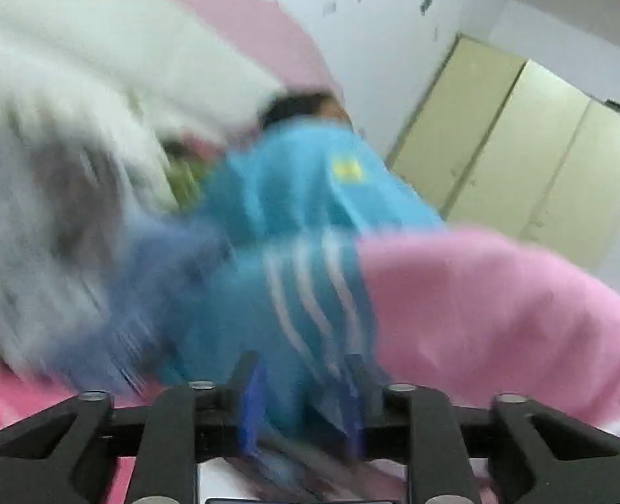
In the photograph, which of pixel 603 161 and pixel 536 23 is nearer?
pixel 603 161

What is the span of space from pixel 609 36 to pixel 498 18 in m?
0.646

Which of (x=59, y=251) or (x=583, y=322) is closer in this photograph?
(x=583, y=322)

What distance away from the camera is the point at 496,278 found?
1.156ft

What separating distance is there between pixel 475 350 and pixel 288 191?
0.269 meters

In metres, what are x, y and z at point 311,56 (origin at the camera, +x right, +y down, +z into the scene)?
(0.005, -0.543, 1.312)

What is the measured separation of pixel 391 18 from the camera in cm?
162.4

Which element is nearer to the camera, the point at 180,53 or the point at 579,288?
the point at 579,288

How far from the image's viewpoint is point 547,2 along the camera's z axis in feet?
7.526

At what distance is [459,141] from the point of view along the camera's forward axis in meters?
2.089

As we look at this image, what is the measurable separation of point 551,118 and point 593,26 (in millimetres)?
869

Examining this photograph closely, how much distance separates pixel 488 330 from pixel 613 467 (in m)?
0.307

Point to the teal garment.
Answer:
(302,203)

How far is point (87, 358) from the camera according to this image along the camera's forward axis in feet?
1.286

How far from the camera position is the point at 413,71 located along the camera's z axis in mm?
1949

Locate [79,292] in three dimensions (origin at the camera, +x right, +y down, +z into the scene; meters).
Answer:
(-0.196, 0.035, 0.391)

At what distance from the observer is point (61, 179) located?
0.385 m

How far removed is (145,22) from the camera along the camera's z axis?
0.792m
